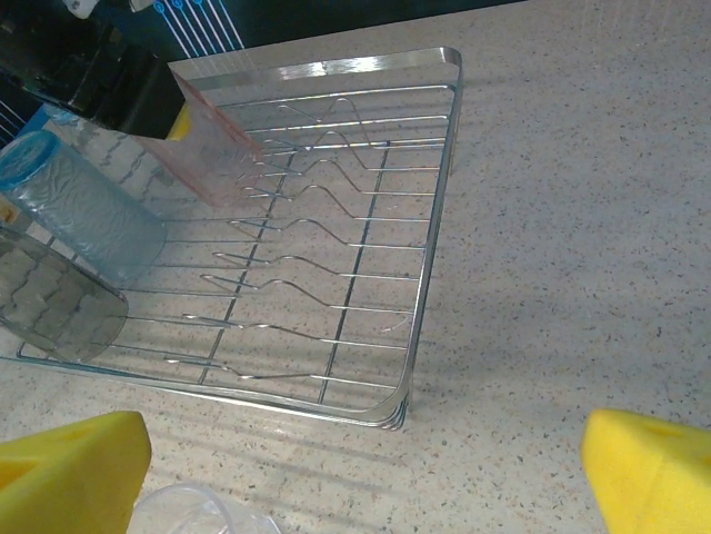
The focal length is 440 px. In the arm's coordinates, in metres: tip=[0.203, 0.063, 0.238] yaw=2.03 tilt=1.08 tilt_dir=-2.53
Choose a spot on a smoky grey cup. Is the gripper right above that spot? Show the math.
Smoky grey cup: pixel (56, 306)
Going straight down, the gripper lands at: (462, 520)
Gap right in the image ≈ -0.305 m
Gap up in the image ≈ 0.157 m
Image right, in the arm's axes = (cos(yaw), sin(yaw)) = (cos(2.03), sin(2.03)) = (-0.443, 0.896)
Image up, in the arm's axes = (-sin(yaw), cos(yaw)) = (-0.896, -0.443)
Move = gap right × image right + gap up × image up = -0.305 × (-0.443, 0.896) + 0.157 × (-0.896, -0.443) = (-0.006, -0.343) m
New position = tip + move = (0.203, 0.063) + (-0.006, -0.343) = (0.197, -0.280) m
Distance to move = √((-0.006)² + (-0.343)²) = 0.343 m
Lined up (within 0.02 m)? 0.343 ≥ 0.02, so no
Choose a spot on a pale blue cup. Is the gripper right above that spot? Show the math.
Pale blue cup: pixel (83, 211)
Going straight down, the gripper lands at: (462, 520)
Gap right in the image ≈ -0.290 m
Gap up in the image ≈ 0.239 m
Image right, in the arm's axes = (cos(yaw), sin(yaw)) = (cos(2.03), sin(2.03)) = (-0.443, 0.896)
Image up, in the arm's axes = (-sin(yaw), cos(yaw)) = (-0.896, -0.443)
Move = gap right × image right + gap up × image up = -0.290 × (-0.443, 0.896) + 0.239 × (-0.896, -0.443) = (-0.086, -0.366) m
New position = tip + move = (0.203, 0.063) + (-0.086, -0.366) = (0.117, -0.303) m
Distance to move = √((-0.086)² + (-0.366)²) = 0.376 m
Lined up (within 0.02 m)? 0.376 ≥ 0.02, so no
